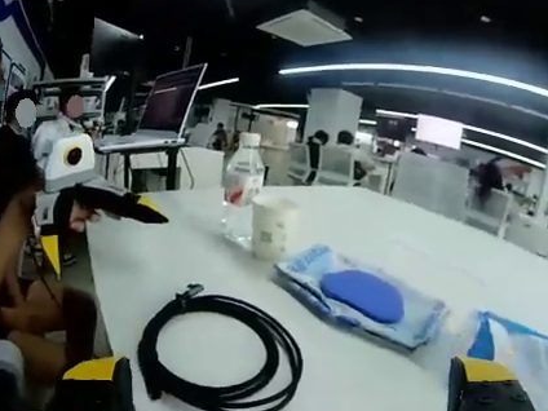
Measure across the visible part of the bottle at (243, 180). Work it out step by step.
Real size ≈ 17.6 cm
Edge pixels: (231, 239), (253, 133)
Size in the image = sqrt((253 - 231)^2 + (239 - 133)^2) = 108 px
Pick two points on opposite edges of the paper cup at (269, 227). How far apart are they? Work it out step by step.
Real size ≈ 6.2 cm
Edge pixels: (252, 227), (296, 227)
Size in the image = 296 - 252 = 44 px
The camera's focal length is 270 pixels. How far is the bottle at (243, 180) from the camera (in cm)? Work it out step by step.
Depth = focal length * real size / size in the image = 270 * 17.6 / 108 = 44.0 cm
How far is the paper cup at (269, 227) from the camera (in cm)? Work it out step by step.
Depth = focal length * real size / size in the image = 270 * 6.2 / 44 = 38.0 cm
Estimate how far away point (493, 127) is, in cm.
359.4
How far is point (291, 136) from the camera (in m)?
5.13
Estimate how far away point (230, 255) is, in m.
0.40
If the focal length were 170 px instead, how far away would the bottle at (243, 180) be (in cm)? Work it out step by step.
Depth = focal length * real size / size in the image = 170 * 17.6 / 108 = 27.7 cm
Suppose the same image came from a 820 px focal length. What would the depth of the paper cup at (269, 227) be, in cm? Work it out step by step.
Depth = focal length * real size / size in the image = 820 * 6.2 / 44 = 115.5 cm
